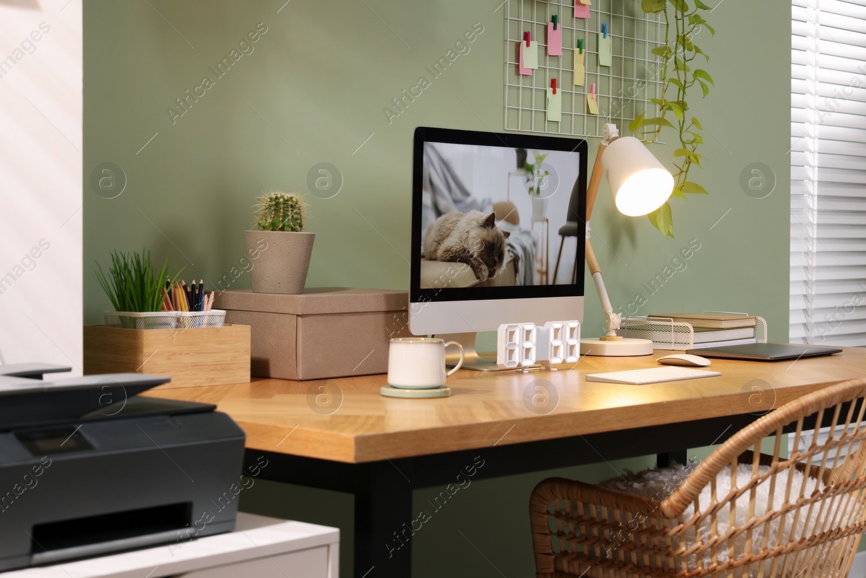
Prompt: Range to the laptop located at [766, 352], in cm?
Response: About 302 cm.

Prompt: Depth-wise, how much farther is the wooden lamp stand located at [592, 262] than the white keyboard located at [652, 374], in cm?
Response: About 51 cm.

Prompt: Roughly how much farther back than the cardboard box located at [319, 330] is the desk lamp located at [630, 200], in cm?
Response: About 48 cm.

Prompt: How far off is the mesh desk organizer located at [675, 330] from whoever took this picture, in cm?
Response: About 320 cm.

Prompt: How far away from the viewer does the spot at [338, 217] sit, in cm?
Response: About 297 cm.

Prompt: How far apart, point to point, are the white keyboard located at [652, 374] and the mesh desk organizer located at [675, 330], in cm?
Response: About 53 cm.

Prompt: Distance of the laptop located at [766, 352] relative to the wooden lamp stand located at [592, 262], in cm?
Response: About 45 cm.

